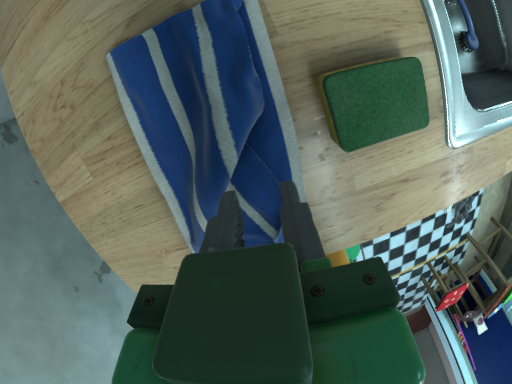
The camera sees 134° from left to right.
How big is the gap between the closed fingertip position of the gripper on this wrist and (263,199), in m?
0.063

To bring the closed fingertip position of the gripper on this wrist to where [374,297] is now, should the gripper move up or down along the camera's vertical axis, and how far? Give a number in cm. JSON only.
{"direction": "down", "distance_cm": 2.5}

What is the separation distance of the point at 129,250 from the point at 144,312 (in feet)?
0.845

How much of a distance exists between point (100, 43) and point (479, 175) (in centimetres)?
50.2

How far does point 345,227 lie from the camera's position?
243mm

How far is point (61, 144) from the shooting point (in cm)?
19.4

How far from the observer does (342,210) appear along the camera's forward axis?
231mm

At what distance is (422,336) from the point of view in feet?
8.320

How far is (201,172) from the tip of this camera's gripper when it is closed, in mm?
60

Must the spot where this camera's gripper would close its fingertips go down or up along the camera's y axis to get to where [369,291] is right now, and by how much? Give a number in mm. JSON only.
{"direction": "down", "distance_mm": 23}

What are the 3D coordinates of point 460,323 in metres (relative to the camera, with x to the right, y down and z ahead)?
(2.423, 1.558, 1.425)

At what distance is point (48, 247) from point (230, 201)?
2.952ft

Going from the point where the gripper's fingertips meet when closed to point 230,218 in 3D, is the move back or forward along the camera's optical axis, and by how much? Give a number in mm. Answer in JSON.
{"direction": "back", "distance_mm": 34}

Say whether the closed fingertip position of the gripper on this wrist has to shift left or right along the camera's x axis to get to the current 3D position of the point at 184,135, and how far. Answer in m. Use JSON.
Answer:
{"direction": "left", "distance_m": 0.070}

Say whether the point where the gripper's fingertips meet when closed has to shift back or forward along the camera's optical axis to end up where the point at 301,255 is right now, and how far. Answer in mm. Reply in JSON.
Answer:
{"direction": "back", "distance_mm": 69}

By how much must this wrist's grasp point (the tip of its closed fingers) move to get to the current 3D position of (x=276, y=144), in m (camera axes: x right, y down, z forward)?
(0.015, -0.051, 0.037)

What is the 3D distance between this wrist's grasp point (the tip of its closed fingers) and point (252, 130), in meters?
0.070

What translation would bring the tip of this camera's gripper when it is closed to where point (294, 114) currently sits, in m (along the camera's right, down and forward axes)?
(0.030, -0.076, 0.024)

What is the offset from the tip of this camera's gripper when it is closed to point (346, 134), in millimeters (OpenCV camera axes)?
(67, -53, 0)

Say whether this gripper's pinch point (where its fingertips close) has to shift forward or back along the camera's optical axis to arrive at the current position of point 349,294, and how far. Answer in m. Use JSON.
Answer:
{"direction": "back", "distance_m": 0.100}
